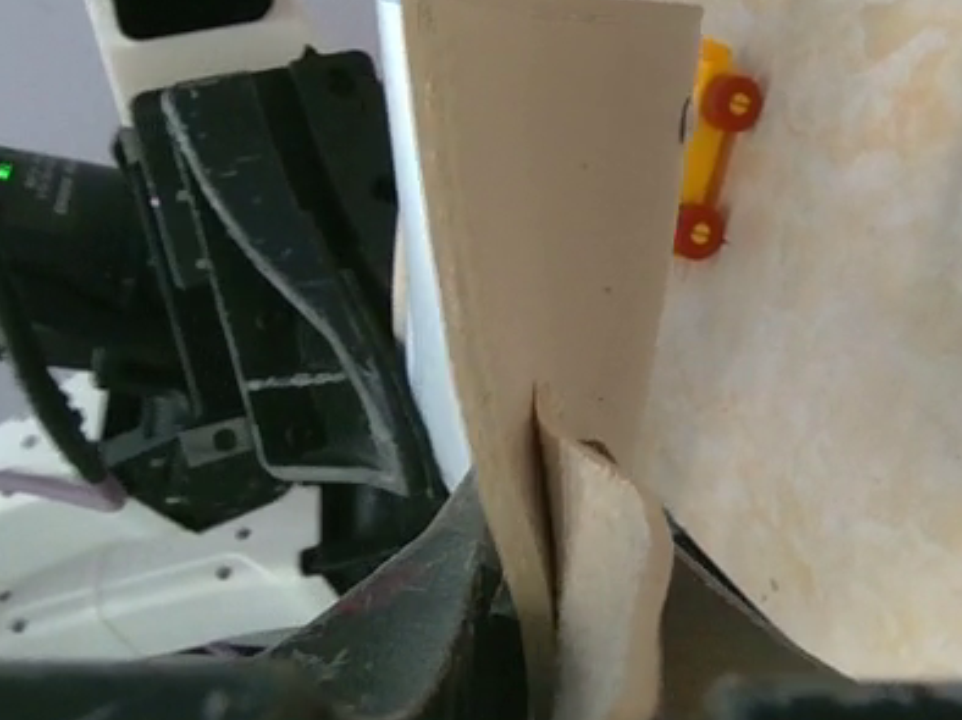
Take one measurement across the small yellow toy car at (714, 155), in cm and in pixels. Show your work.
Physical span ≈ 9.1 cm
Opposite edges: (692, 259), (733, 71)
Span in pixels = √((733 - 692)² + (259 - 71)²) = 192 px
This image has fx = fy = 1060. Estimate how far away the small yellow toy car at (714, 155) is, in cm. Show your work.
Distance = focal length × physical span / span in pixels = 1060 × 9.1 / 192 = 50.2 cm
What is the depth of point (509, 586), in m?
0.096
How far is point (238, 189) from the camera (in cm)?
24.8
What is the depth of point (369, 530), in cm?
46.8
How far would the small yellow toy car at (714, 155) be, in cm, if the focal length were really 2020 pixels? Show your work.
Distance = focal length × physical span / span in pixels = 2020 × 9.1 / 192 = 95.7 cm
